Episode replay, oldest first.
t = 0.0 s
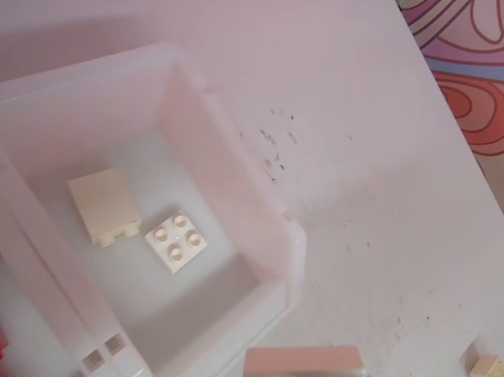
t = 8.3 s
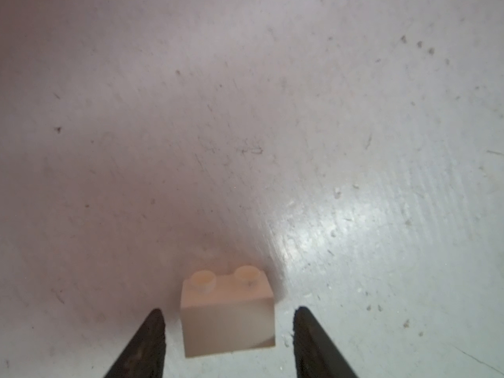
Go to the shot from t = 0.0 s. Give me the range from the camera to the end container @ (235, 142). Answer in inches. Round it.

8 inches

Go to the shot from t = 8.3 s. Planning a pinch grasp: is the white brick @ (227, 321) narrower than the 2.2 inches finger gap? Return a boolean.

true

